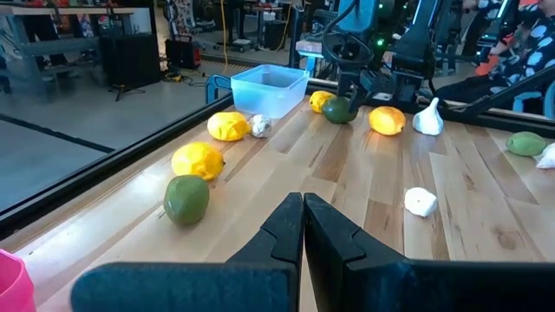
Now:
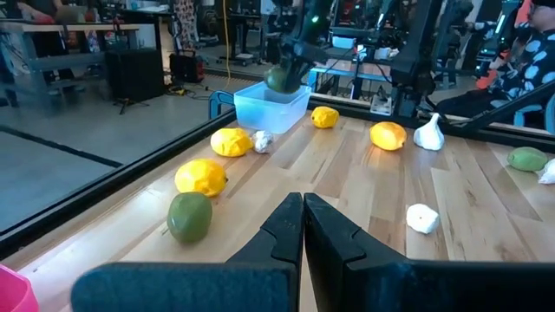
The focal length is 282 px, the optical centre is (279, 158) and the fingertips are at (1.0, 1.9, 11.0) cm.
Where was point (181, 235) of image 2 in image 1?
[178, 218]
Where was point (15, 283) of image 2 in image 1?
[8, 264]
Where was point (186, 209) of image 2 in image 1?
[182, 192]
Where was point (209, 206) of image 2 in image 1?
[206, 190]
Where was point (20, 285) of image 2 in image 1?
[15, 267]
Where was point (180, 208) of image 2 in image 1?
[177, 191]
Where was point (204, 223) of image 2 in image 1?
[201, 206]
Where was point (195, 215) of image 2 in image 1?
[192, 198]
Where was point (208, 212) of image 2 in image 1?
[205, 195]
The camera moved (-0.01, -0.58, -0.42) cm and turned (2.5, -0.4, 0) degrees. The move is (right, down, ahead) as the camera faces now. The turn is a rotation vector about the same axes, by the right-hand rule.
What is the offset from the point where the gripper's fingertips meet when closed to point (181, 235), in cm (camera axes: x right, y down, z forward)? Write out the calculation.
Same point in image 1: (178, 218)
Lens distortion: small
Without the rotation = (178, 218) rotated by (-2.5, 0.4, 0) degrees = (179, 231)
Disparity in y = 231 - 235 = -4 px, too small to triangulate
Depth by eye ≈ 28.3 cm
Right of the camera = (x - centre x) × depth / focal length = (181 - 279) × 28.3 / 282 = -9.8 cm
Down from the camera = (y - centre y) × depth / focal length = (235 - 158) × 28.3 / 282 = 7.7 cm
Offset = (right, down, depth) - fingertips = (-9.8, 7.7, 28.3) - (1.0, 1.9, 11.0) = (-10.8, 5.8, 17.3) cm
If I closed now, would that point be between the fingertips? no
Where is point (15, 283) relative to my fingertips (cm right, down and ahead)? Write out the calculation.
Same point in image 1: (8, 264)
Lens distortion: small
Without the rotation = (8, 264) rotated by (-2.5, 0.4, 0) degrees = (7, 278)
Disparity in x = 7 - 15 = -8 px, too small to triangulate
Depth by eye ≈ 17.5 cm
Right of the camera ≈ -16.6 cm
Down from the camera ≈ 7.9 cm
Offset = (right, down, depth) - fingertips = (-16.6, 7.9, 17.5) - (1.0, 1.9, 11.0) = (-17.6, 6.0, 6.5) cm
If I closed now, would that point be between the fingertips? no
